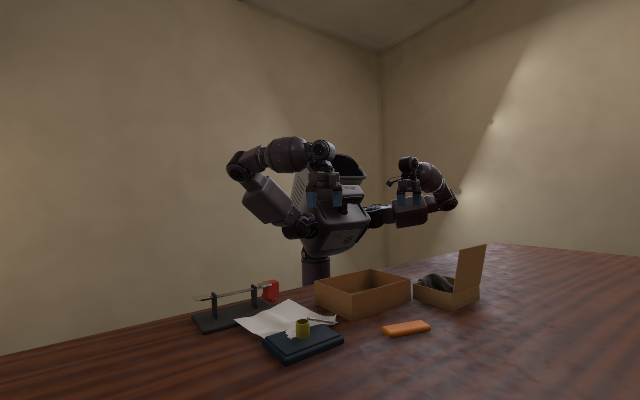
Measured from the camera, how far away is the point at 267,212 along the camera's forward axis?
47.84 inches

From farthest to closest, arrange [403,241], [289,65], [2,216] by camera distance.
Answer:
[403,241] > [289,65] > [2,216]

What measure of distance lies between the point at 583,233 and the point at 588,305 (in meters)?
1.92

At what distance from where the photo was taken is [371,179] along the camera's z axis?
12.103 ft

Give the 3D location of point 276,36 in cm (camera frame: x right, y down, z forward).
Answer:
(-43.6, -163.8, 294.7)

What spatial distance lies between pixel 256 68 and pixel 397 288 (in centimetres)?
264.9

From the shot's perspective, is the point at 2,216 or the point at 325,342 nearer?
the point at 325,342

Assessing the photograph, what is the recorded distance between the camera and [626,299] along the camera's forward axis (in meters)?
0.80

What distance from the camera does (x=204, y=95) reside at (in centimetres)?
254.1

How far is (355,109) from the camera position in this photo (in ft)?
11.64

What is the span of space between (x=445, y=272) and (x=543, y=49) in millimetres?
2348

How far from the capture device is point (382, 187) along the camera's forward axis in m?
3.80

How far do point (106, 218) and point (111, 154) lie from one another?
46.9 centimetres

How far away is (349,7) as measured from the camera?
2868 mm

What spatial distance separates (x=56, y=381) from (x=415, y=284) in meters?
0.80

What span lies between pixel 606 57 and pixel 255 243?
3.08 metres

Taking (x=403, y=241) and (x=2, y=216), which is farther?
(x=403, y=241)

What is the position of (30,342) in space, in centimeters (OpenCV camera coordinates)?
(-187.1, 92.1, 190.1)

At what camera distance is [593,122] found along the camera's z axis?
7.013 feet

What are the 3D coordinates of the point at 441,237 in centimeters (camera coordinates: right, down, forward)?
(130.2, 40.2, 315.2)

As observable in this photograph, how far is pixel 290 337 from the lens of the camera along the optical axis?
58.7 cm

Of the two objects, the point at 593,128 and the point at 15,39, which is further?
the point at 593,128

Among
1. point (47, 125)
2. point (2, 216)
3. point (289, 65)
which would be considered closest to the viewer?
point (2, 216)
